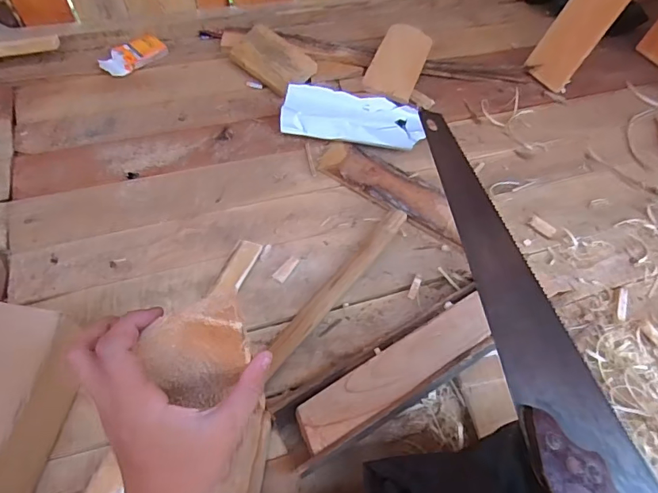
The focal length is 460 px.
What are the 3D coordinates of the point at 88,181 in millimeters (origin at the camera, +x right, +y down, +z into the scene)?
(-388, -105, 743)

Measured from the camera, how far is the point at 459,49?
1.046m

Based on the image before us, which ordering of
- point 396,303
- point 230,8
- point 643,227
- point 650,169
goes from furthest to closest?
point 230,8 > point 650,169 > point 643,227 > point 396,303

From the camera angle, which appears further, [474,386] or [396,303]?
[396,303]

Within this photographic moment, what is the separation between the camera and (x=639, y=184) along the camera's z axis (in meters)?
0.822

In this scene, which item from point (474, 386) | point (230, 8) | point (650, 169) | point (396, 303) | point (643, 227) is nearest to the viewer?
point (474, 386)

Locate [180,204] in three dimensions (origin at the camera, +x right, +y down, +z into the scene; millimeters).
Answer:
(-233, -66, 724)

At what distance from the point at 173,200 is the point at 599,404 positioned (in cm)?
61.9

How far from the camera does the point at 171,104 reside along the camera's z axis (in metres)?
0.849

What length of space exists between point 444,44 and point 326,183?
522 mm

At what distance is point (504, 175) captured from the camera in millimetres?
818

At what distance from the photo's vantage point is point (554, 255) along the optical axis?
0.734 m

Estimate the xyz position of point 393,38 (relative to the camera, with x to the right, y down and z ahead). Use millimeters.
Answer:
(128, -412, 911)

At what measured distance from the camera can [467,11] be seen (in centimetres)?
107.9

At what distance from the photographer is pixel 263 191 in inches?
29.99

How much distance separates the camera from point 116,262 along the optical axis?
67.2 cm

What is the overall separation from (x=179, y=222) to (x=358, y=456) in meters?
0.424

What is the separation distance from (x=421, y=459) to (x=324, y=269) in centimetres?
30.9

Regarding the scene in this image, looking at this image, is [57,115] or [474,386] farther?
[57,115]

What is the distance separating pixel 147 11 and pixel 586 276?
95.0 cm

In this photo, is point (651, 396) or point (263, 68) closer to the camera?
point (651, 396)

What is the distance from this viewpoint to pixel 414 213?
2.436 feet

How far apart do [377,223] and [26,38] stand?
732mm
